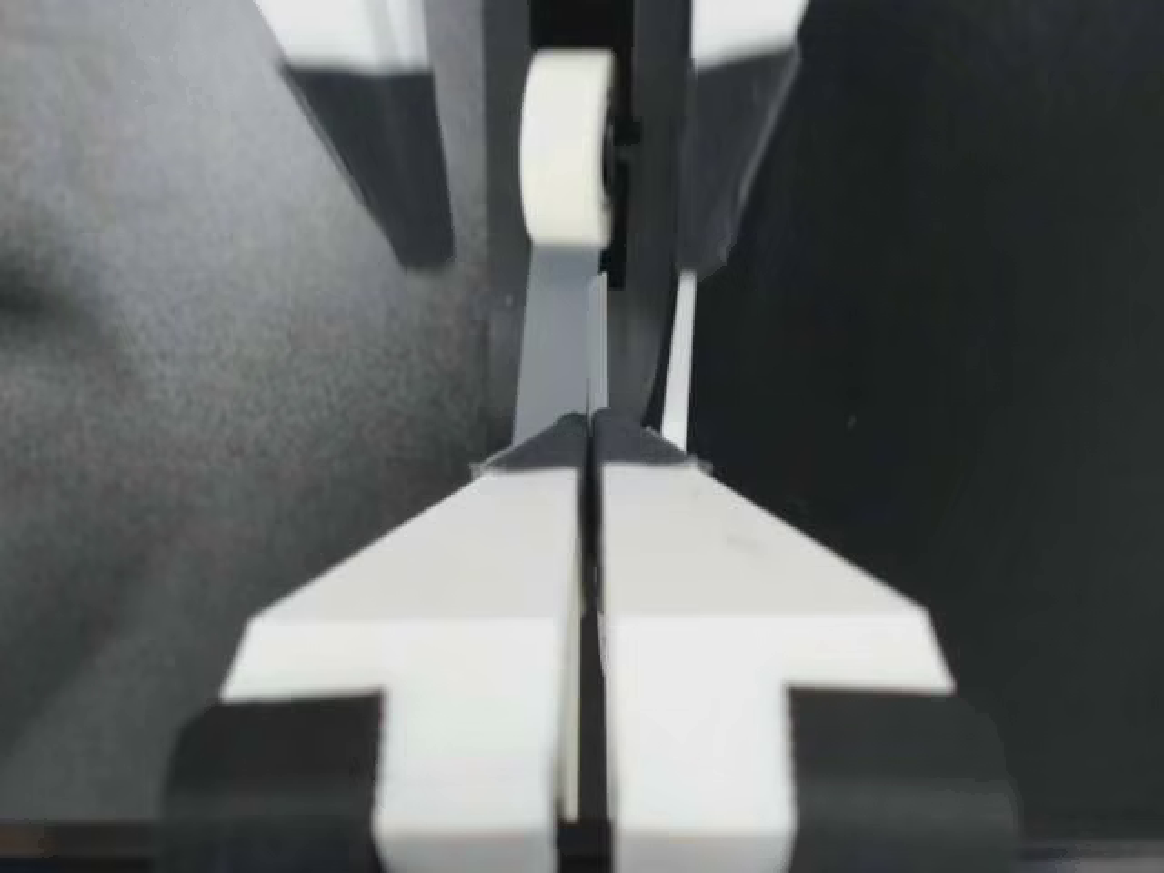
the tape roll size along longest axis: 1.9 in
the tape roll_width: 0.8 in
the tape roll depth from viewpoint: 11.4 in
